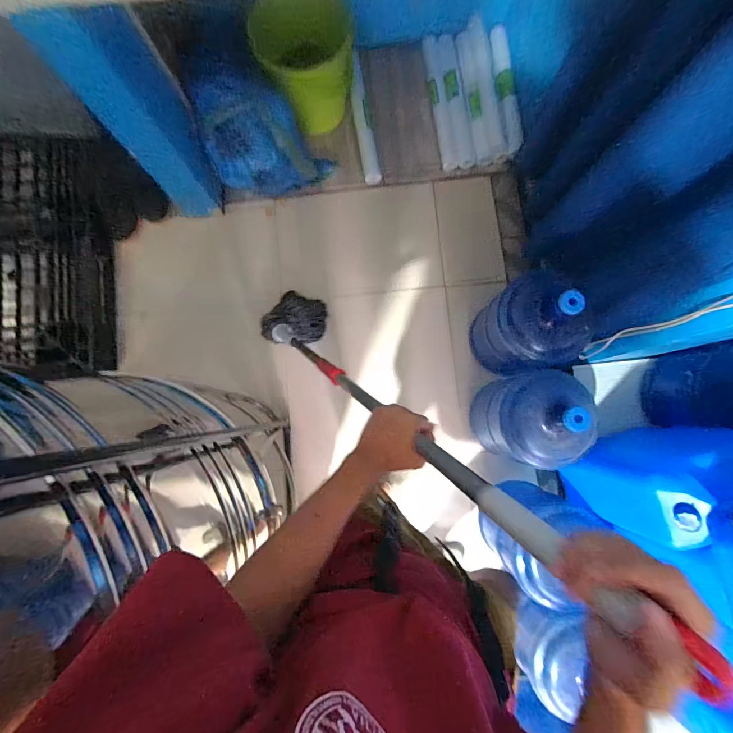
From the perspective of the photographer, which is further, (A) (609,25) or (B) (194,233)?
(B) (194,233)

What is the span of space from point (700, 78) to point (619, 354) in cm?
59.9

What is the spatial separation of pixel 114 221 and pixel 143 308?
0.309 meters

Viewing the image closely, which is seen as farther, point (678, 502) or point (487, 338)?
point (487, 338)

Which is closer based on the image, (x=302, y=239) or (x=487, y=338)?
(x=487, y=338)

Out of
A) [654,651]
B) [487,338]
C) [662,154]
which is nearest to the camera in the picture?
[654,651]

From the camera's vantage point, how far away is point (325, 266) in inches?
52.86

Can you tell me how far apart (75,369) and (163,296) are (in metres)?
0.361

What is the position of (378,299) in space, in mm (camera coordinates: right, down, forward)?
(42, -232, 1309)

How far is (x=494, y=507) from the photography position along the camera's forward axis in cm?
35.3

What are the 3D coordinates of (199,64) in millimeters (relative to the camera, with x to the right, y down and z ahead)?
(-456, -825, 1032)

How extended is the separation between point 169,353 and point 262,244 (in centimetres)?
50.3

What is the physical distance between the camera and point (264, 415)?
121.2cm

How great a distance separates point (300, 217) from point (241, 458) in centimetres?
90.6

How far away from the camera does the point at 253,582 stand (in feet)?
1.188

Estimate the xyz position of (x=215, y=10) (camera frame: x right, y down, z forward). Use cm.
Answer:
(-39.6, -93.5, 99.4)

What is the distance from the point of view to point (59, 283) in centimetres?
124.3

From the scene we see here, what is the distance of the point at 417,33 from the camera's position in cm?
136.3

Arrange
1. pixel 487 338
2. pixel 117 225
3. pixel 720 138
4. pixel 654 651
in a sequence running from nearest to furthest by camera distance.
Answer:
pixel 654 651, pixel 720 138, pixel 487 338, pixel 117 225

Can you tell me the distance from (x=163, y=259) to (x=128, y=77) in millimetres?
550

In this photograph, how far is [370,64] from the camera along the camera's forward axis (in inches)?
54.71

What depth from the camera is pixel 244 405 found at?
1.185 m

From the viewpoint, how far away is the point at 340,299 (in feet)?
4.225
